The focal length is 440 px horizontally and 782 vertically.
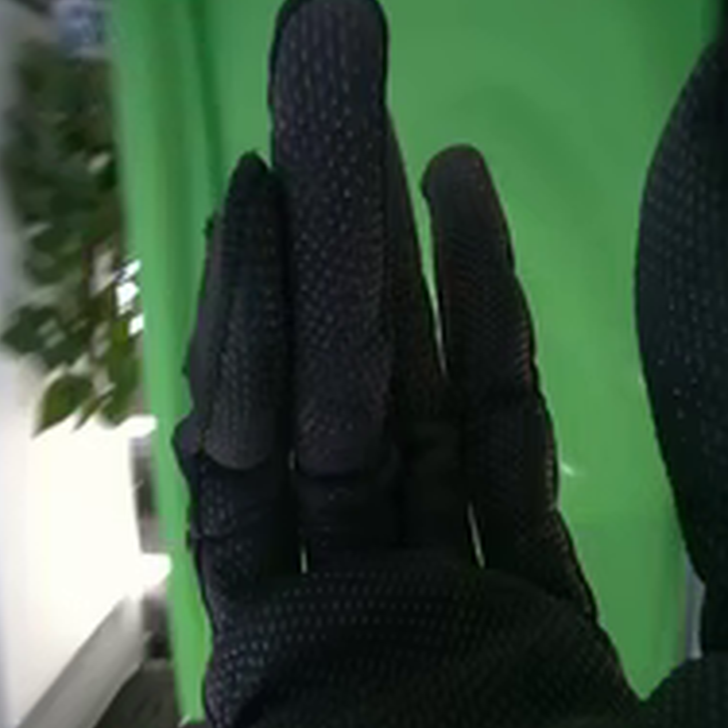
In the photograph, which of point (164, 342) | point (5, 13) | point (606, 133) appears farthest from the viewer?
point (5, 13)

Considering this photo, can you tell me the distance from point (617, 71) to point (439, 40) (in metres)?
0.44

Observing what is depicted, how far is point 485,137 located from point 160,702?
3.32m

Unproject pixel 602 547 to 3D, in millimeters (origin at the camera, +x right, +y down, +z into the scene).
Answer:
(680, 296, 1203)

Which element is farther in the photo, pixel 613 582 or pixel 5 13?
pixel 5 13

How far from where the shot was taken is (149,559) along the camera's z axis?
3675 mm

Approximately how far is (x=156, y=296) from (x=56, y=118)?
74.66 inches

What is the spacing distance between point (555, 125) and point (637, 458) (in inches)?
22.12

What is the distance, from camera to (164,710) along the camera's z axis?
3254mm

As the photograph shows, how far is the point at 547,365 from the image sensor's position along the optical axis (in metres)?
1.14

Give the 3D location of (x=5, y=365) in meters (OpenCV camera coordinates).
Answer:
(-2.012, 0.004, 2.600)

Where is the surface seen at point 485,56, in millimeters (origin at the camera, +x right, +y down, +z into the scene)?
(311, -441, 1083)

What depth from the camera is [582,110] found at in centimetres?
104.1

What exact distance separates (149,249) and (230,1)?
45.0 centimetres

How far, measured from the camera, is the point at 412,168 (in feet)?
3.78

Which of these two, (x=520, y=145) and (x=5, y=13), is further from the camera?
(x=5, y=13)

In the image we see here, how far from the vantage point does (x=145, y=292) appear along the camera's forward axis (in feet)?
4.22

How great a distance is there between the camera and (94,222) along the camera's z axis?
2.67 m

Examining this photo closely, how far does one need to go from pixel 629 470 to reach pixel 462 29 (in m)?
0.81

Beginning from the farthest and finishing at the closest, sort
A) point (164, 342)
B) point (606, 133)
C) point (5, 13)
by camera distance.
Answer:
1. point (5, 13)
2. point (164, 342)
3. point (606, 133)

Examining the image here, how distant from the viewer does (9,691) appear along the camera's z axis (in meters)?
2.62

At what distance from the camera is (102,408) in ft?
9.36

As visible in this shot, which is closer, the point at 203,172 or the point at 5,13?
the point at 203,172
